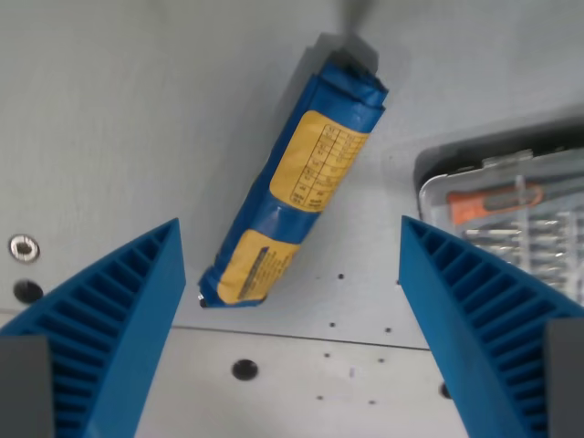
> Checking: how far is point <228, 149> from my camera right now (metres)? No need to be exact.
It's roughly 0.30 metres from the lens.
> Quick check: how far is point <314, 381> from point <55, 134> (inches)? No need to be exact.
Estimated: 9 inches.
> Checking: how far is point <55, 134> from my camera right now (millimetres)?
Close to 294 millimetres.
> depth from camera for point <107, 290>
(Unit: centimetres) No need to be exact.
12 centimetres or so.
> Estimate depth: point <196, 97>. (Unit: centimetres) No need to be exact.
Around 29 centimetres.
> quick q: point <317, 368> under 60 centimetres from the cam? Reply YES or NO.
YES
